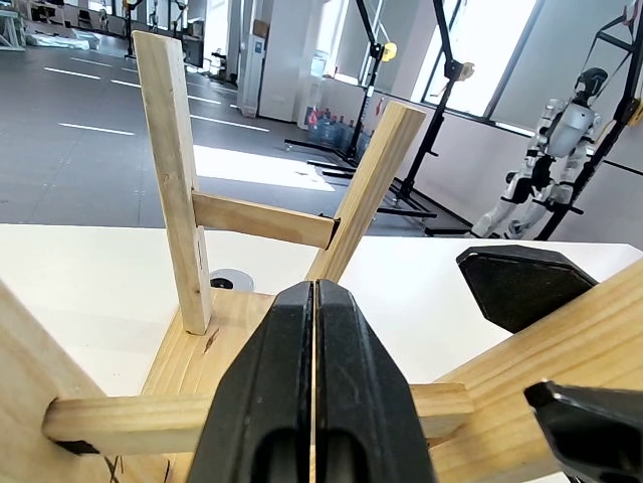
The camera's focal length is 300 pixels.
Q1. Depth order question: does the seat seen at (237, 321) come after the crossbar seen at (120, 420) going away from the camera?
A1. Yes

Q2. So which is further, the surface at (190, 376) or the surface at (60, 292)?
A2. The surface at (60, 292)

Q3. Along the viewing direction, how far away is the surface at (48, 401), in cm?
A3. 9.1 cm

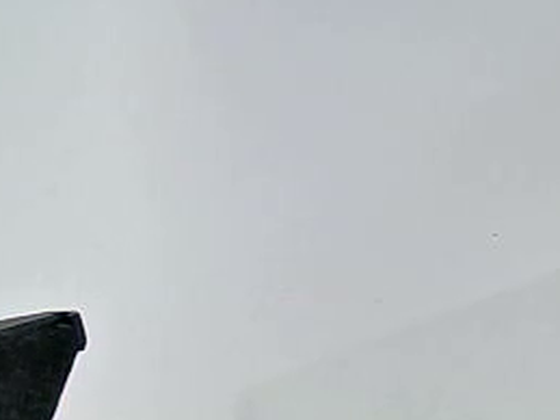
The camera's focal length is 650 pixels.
Q4. Depth order question: does the surface at (260, 29) come after the surface at (450, 302) going away from the camera?
A4. Yes

Q5. So which is further, the surface at (174, 135) or the surface at (543, 247)?
A5. The surface at (174, 135)

Q6. Along the viewing direction, how far away is the surface at (403, 276), in cm?
A6. 15.9 cm

